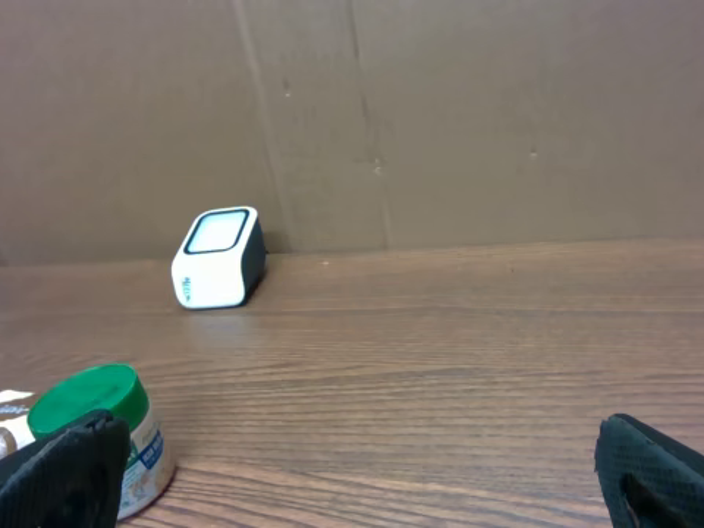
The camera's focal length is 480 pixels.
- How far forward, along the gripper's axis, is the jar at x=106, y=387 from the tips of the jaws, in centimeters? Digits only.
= 17.6
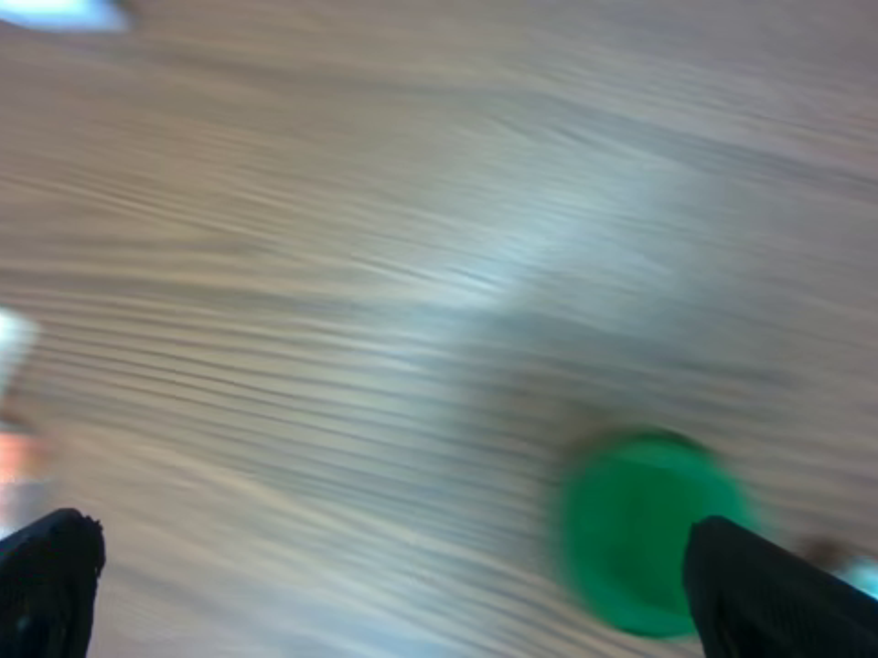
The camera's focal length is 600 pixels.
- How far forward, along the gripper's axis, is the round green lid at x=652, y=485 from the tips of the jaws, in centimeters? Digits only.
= 8.5
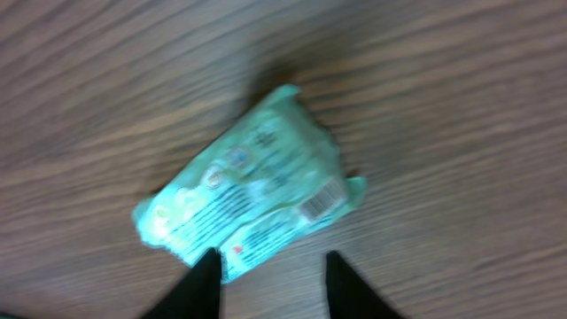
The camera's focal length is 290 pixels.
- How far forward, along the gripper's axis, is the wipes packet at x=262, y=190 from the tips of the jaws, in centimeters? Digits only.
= 4.9
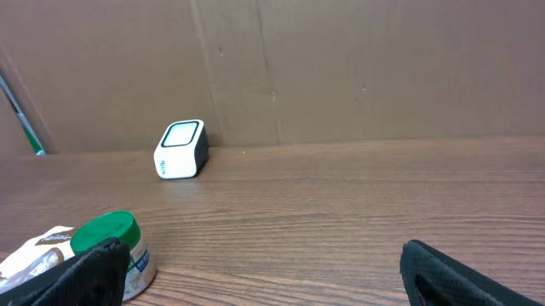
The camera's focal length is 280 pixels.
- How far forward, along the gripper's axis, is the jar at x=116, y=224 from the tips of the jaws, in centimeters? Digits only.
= 17.6
